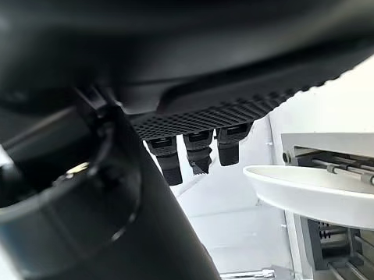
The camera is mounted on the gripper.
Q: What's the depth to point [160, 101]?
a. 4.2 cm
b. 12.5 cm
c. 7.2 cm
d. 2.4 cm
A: c.
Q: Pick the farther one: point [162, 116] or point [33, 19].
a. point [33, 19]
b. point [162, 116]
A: b.
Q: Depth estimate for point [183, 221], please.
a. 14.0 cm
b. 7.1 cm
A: b.
